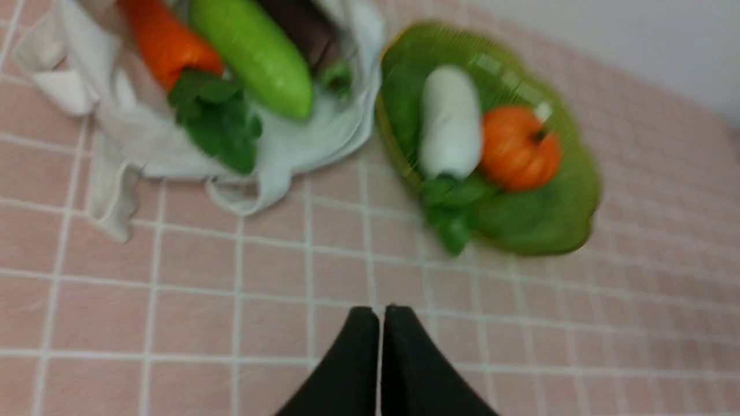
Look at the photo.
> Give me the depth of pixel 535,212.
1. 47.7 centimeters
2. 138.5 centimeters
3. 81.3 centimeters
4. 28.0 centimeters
1. 47.7 centimeters
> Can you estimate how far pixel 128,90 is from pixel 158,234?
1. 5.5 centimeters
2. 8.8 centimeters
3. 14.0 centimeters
2. 8.8 centimeters
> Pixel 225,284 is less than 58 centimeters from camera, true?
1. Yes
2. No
1. Yes
